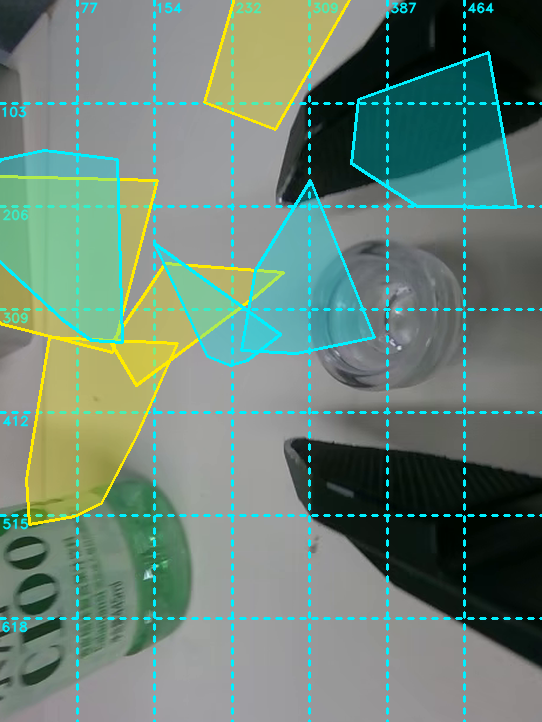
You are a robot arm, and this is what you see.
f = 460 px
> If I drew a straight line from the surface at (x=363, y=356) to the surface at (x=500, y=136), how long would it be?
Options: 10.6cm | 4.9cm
4.9cm
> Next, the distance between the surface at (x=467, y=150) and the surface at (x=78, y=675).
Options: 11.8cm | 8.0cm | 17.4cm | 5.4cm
17.4cm
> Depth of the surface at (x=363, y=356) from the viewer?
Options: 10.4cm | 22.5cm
10.4cm
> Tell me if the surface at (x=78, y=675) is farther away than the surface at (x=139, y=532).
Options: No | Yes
No
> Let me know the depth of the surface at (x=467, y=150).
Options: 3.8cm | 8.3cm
8.3cm
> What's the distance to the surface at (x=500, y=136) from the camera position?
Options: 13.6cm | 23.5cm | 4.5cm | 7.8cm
7.8cm
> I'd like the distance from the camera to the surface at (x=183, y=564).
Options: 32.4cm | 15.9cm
15.9cm
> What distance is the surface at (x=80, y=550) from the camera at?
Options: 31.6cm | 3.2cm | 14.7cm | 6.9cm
14.7cm
